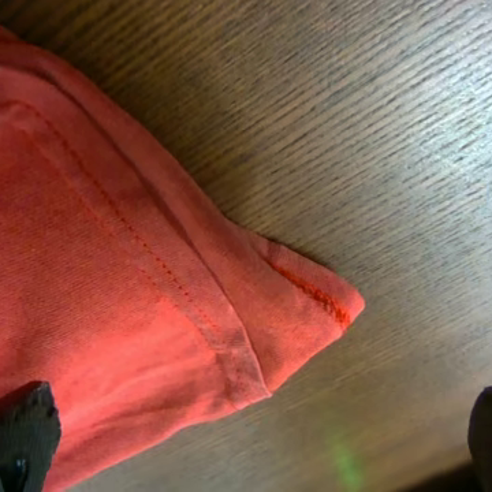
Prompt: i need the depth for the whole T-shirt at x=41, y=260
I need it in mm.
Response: 121

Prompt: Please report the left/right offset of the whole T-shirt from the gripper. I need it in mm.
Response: 61 left

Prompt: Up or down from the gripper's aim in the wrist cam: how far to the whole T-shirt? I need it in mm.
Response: 17 up

